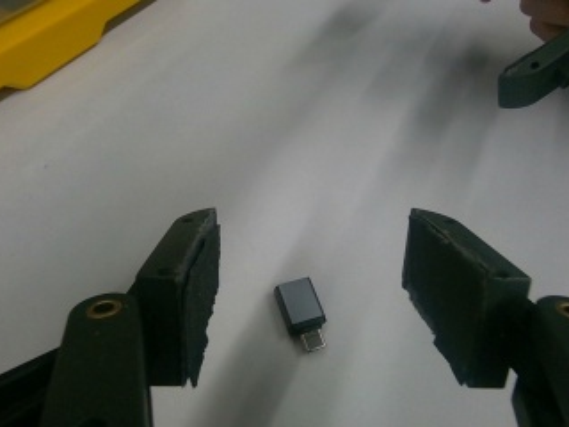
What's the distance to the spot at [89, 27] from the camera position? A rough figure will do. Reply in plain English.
It's about 20 centimetres away.

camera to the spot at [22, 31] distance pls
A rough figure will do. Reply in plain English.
I'd estimate 17 centimetres.

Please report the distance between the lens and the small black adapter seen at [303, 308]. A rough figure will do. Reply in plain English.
Estimated at 15 centimetres.

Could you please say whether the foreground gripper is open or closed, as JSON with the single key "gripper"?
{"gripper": "open"}

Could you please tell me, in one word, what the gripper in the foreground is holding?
Nothing

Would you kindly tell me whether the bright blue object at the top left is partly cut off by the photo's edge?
Yes, but it's yellow, not blue.

